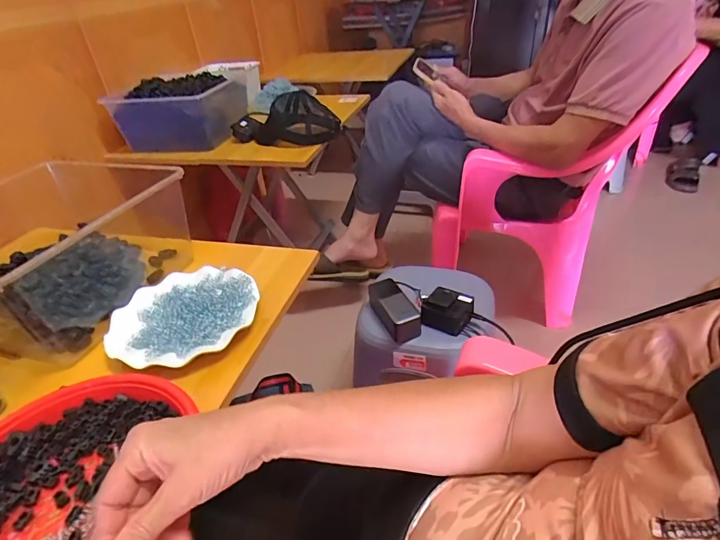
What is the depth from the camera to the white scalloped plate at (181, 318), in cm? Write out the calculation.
Edges: (104, 349), (258, 287)
True size across the view ~ 21.6 cm
Apparent size = sqrt((258 - 104)**2 + (349 - 287)**2) = 166 px
Focal length ~ 430 px
Depth = focal length * true size / apparent size = 430 * 21.6 / 166 = 56.0 cm
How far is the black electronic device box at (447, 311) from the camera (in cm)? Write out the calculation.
Edges: (422, 302), (471, 317)
True size across the view ~ 9.7 cm
Apparent size = sqrt((471 - 422)**2 + (317 - 302)**2) = 51 px
Depth = focal length * true size / apparent size = 430 * 9.7 / 51 = 81.8 cm
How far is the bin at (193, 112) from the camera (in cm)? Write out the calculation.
Edges: (99, 104), (259, 67)
True size across the view ~ 45.7 cm
Apparent size = sqrt((259 - 99)**2 + (104 - 67)**2) = 164 px
Depth = focal length * true size / apparent size = 430 * 45.7 / 164 = 119.8 cm
